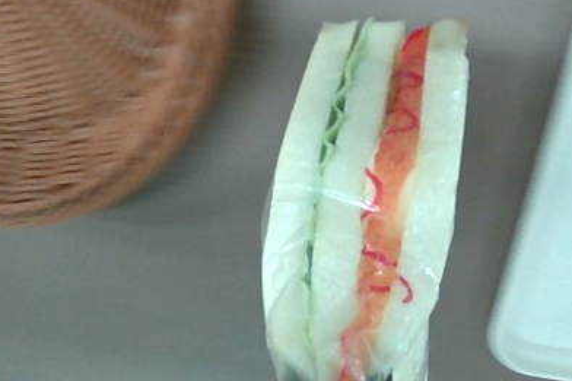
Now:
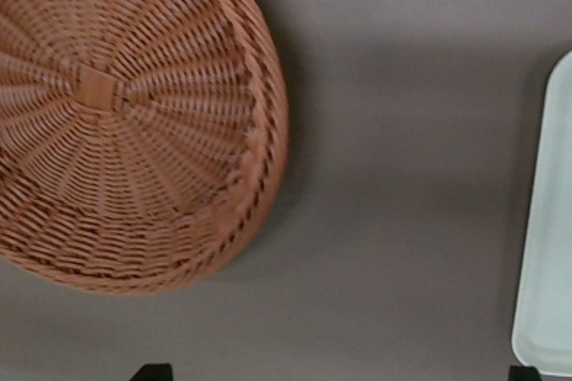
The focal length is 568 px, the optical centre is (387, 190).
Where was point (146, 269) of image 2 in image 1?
[10, 193]
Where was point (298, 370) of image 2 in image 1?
[216, 346]
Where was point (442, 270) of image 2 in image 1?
hidden
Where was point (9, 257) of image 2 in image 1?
out of view
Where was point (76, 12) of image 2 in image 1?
out of view
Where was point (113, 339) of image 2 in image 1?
out of view
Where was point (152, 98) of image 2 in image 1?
out of view
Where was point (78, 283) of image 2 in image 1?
out of view
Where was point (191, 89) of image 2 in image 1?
out of view
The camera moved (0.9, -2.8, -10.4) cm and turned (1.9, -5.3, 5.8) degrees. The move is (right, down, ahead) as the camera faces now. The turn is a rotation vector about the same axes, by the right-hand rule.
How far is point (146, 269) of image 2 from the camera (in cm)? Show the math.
Same point in image 1: (10, 193)
Lens distortion: small
Corrected for the turn = (10, 193) rotated by (-1.9, 5.3, -5.8) degrees = (84, 245)
Disparity in x = 84 - 146 = -62 px
Pixels from centre = 84 - 387 = -303 px
Depth = (focal length × move right - pixels from centre × move ahead) / disparity = (568 × 0.9 - (-303) × (-10.4)) / (-62) = (511.2 - 3151.2) / (-62) = -2640 / (-62) = 42.6 cm
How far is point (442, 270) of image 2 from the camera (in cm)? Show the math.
Same point in image 1: hidden, so can't triangulate
Depth by eye ≈ 44.7 cm
